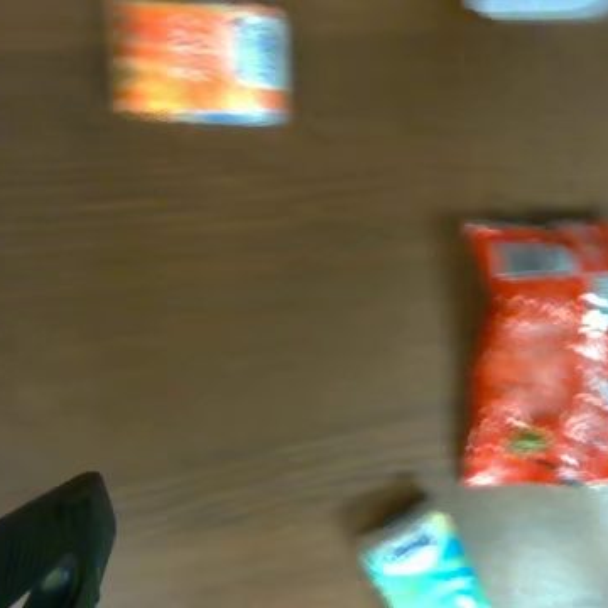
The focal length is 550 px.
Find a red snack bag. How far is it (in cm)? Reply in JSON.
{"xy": [561, 271], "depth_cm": 30.7}
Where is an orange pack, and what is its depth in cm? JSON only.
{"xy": [201, 70], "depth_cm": 27.1}
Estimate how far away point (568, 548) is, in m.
0.36
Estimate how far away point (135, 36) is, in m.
0.27
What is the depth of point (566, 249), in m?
0.31
